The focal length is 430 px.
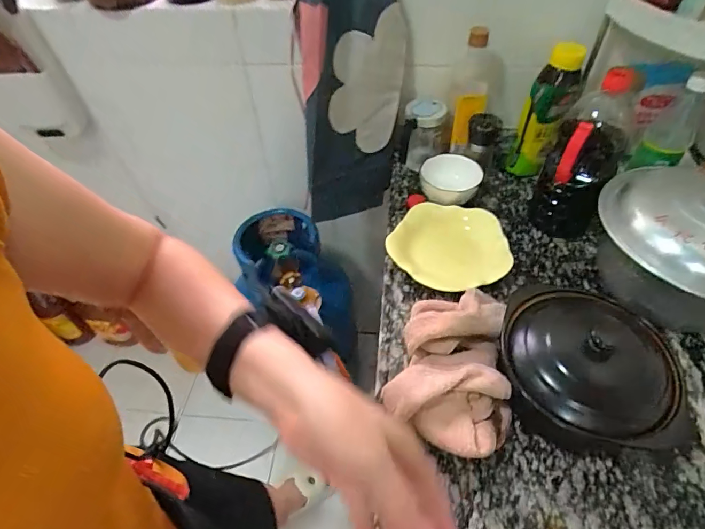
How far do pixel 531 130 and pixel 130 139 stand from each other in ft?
2.97

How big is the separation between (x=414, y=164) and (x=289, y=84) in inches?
11.68

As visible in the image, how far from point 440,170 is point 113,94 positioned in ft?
2.42

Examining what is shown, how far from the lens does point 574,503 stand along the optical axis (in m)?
0.49

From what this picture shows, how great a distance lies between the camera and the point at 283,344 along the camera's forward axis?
1.005ft

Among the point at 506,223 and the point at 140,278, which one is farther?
the point at 506,223

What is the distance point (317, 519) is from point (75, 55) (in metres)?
1.28

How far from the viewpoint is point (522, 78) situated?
82.1 cm

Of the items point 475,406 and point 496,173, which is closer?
point 475,406

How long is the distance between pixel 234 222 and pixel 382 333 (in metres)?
0.64

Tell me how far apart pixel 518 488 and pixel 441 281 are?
0.30m

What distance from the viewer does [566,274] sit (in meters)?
0.70

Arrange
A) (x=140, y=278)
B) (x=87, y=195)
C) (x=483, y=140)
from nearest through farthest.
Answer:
(x=87, y=195) → (x=140, y=278) → (x=483, y=140)

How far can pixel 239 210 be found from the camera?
3.630ft

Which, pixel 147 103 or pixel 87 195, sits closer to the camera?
pixel 87 195

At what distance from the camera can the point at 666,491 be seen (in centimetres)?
48.9

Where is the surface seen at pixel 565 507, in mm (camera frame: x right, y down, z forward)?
(241, 275, 484)

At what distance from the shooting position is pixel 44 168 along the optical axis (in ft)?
0.92

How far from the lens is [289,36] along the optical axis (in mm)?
774

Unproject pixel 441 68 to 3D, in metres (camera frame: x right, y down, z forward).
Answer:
(0.174, -0.380, 0.830)

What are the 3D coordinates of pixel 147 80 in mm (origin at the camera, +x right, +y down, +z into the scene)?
(-444, -397, 925)

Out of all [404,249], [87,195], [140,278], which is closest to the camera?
[87,195]

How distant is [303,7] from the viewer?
70.1 cm
